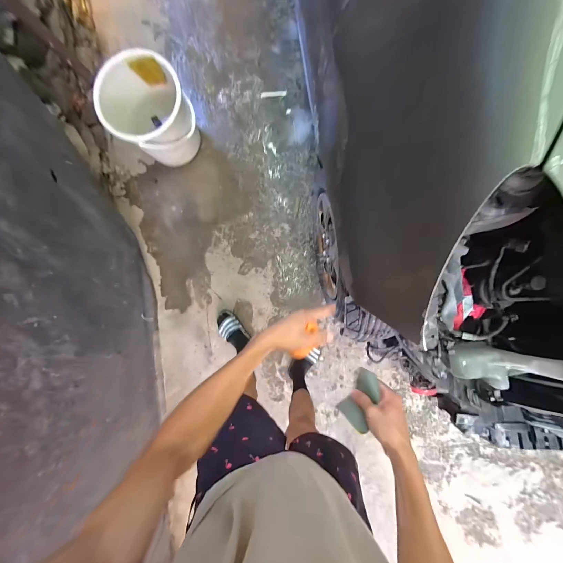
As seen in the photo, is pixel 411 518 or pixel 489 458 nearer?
pixel 411 518

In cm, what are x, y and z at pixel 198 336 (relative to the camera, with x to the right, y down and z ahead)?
(-42.3, 28.2, 122.7)

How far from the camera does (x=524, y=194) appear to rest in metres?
0.400

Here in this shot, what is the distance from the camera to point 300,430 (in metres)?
0.753

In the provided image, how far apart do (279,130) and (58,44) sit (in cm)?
89.1

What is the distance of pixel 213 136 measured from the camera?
1.210 m

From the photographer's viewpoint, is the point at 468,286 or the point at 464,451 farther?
the point at 464,451

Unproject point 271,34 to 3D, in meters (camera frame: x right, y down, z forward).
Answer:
(-0.048, -1.212, 1.172)

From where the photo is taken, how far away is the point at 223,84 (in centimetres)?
119.3

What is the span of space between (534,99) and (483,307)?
0.409 metres

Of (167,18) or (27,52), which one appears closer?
(27,52)

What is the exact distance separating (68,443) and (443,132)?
4.297 ft

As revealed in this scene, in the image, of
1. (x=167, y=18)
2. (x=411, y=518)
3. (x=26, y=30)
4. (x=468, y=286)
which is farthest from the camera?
(x=167, y=18)

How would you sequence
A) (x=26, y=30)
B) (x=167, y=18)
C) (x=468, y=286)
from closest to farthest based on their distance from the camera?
1. (x=468, y=286)
2. (x=26, y=30)
3. (x=167, y=18)

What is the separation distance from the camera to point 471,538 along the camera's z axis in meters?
1.162

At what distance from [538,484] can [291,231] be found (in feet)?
5.555

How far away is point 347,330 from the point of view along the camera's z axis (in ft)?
2.442

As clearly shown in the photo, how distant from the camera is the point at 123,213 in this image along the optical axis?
1261mm

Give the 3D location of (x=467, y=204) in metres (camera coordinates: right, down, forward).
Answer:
(0.275, -0.114, 0.354)

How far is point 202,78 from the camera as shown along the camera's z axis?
119.9cm

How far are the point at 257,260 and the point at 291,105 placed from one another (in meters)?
0.784

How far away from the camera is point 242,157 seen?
1184mm

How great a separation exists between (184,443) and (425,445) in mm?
1311
